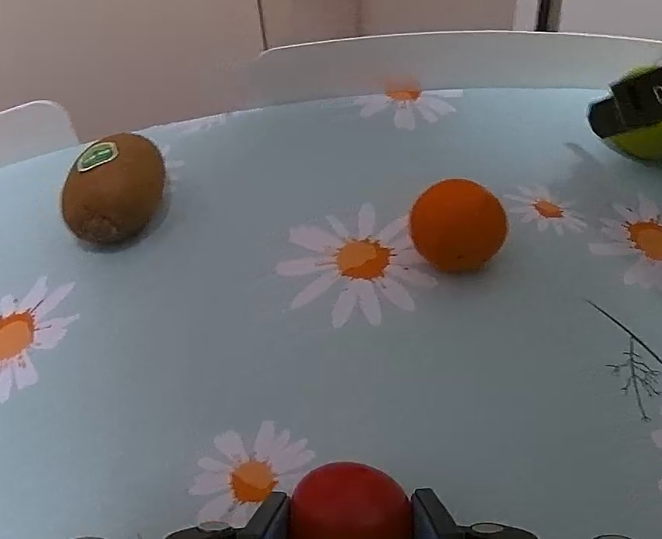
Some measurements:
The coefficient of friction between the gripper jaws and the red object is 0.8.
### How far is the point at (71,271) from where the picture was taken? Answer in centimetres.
24.7 cm

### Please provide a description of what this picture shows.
A gripper holds a round red object above a light blue, daisy-patterned surface on which a kiwi and an orange rest, while a yellow-green object is partly visible behind a black item at the right edge.

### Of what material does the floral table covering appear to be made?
Fabric or a similar sheet material

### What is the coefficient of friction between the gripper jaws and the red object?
The coefficient of friction is 0.8.

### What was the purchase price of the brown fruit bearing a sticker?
The purchase price cannot be determined from the photo.

